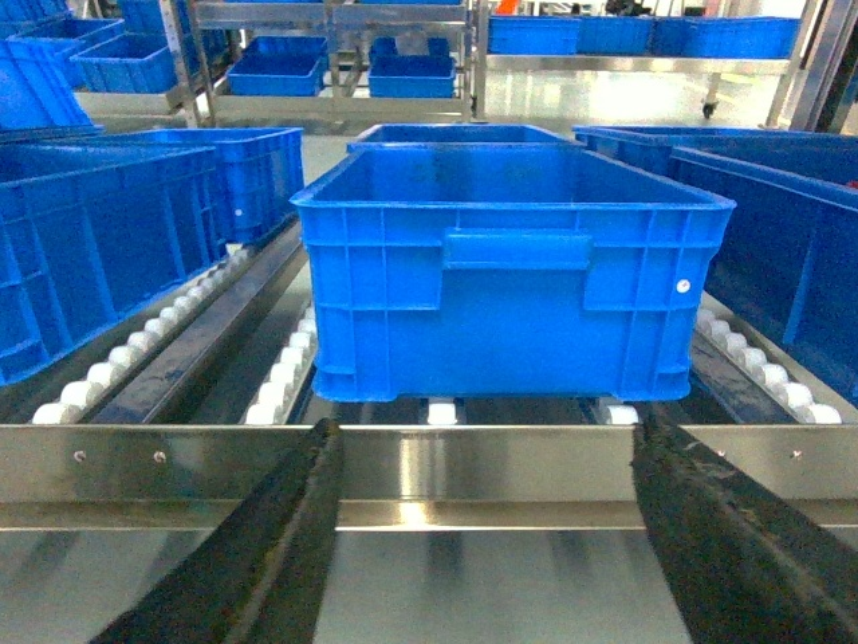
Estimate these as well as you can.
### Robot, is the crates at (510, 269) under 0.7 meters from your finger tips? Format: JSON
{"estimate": true}

